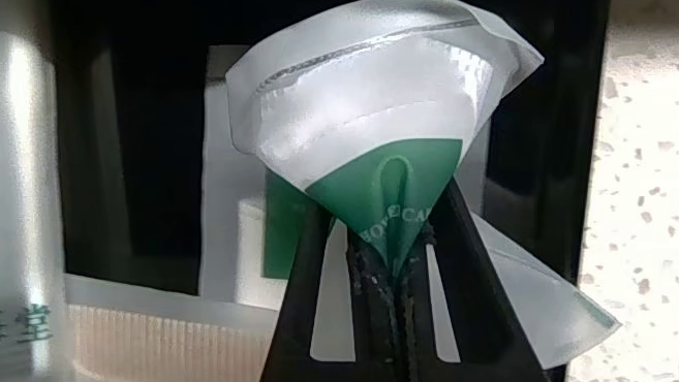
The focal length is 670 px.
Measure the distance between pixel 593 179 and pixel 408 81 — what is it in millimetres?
72

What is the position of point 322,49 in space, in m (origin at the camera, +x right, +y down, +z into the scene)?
(-0.003, -0.024, 0.115)

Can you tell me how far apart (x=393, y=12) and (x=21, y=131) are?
0.305 ft

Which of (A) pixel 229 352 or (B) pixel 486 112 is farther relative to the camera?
(A) pixel 229 352

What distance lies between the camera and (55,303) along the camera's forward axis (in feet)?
0.52

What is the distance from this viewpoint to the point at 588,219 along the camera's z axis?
0.17m

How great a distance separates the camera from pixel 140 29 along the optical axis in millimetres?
162

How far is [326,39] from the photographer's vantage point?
11.5cm

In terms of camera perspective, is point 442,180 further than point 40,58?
No

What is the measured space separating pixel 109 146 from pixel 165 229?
26 mm

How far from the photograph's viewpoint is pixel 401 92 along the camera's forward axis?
0.377 feet

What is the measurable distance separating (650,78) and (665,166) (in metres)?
0.02

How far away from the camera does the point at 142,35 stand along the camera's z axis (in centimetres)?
16.3

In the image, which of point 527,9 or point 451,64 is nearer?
point 451,64

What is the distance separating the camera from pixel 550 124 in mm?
146

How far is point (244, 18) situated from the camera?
0.16 metres

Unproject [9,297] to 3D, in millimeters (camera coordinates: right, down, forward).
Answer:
(-78, 25, 156)

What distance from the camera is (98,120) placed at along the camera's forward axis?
16.8 cm

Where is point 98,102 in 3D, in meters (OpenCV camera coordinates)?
(-0.061, -0.022, 0.168)

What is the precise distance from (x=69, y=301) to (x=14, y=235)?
0.02 meters

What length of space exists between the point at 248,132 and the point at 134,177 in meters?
0.06
